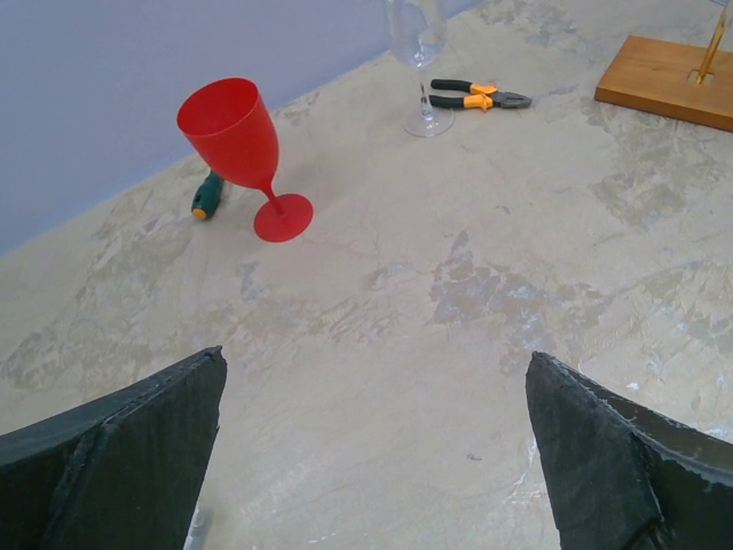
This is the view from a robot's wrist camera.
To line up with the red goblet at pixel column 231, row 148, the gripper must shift left.
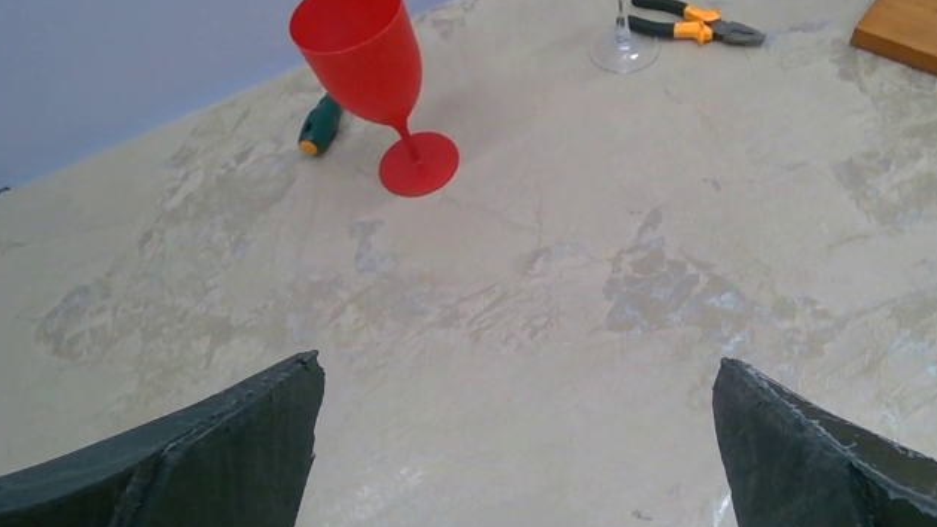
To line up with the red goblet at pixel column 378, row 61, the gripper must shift left.
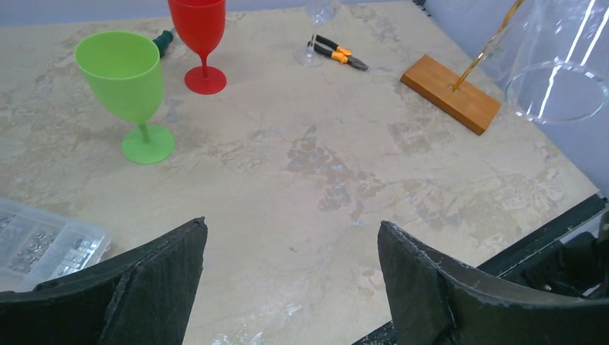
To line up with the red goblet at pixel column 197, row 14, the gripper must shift left.
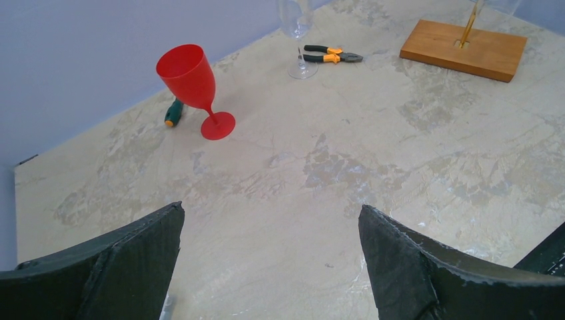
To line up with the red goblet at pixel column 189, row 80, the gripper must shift left.
